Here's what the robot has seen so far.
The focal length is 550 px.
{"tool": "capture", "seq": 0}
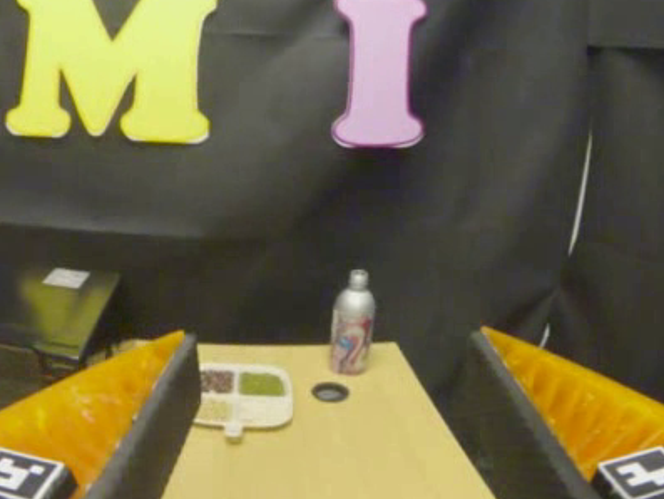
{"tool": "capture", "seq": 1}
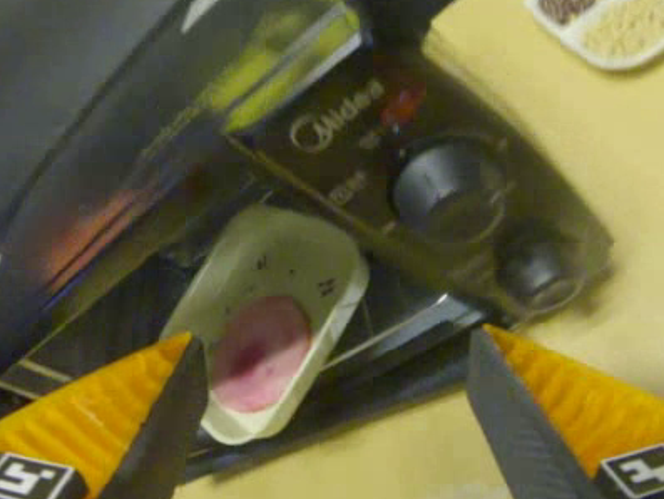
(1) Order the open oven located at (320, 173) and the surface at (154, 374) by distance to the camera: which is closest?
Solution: The surface at (154, 374)
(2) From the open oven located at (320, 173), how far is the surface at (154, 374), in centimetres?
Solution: Around 7.9 centimetres
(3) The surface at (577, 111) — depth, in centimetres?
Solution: Around 29.8 centimetres
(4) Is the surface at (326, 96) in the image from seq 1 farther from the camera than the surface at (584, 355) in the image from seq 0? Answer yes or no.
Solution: No
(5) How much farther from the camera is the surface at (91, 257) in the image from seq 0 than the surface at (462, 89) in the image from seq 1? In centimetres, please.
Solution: 73.0 centimetres
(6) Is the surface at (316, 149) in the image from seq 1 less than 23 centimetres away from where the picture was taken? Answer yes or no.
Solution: Yes
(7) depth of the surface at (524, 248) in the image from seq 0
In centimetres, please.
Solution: Around 103.3 centimetres
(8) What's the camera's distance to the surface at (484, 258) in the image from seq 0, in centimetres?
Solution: Around 102.0 centimetres
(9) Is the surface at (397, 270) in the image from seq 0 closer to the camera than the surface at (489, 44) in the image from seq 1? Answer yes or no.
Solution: No
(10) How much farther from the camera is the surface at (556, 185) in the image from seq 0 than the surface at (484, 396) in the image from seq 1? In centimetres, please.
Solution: 85.5 centimetres
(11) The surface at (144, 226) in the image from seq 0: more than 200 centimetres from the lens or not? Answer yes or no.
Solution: No
